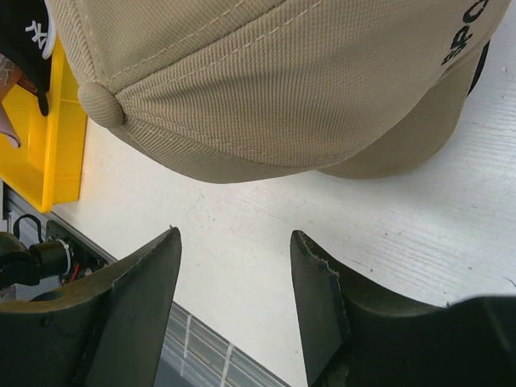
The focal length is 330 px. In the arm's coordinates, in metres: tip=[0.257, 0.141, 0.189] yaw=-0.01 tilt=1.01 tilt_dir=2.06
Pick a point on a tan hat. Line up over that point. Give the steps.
Tan hat: at (234, 86)
Spot straight below the gripper: (363, 212)
Offset right in the picture ≈ 0.033 m (as if seen from straight overhead; perspective puts the point's pixel left of the landing spot)
Offset up in the picture ≈ 0.051 m
Picture right, in the arm's axes = (cos(yaw), sin(yaw)) = (cos(-0.01), sin(-0.01)) = (1.000, -0.010)
Picture up, in the arm's axes = (-sin(yaw), cos(yaw)) = (0.010, 1.000)
Move = offset right × picture right + offset up × picture up = 0.033 × (1.000, -0.010) + 0.051 × (0.010, 1.000) = (0.034, 0.051) m
New position = tip + move = (0.257, 0.141) + (0.034, 0.051) = (0.291, 0.192) m
Distance to move = √(0.034² + 0.051²) = 0.061 m
Lined up already (within 0.02 m)? 0.061 ≥ 0.02, so no
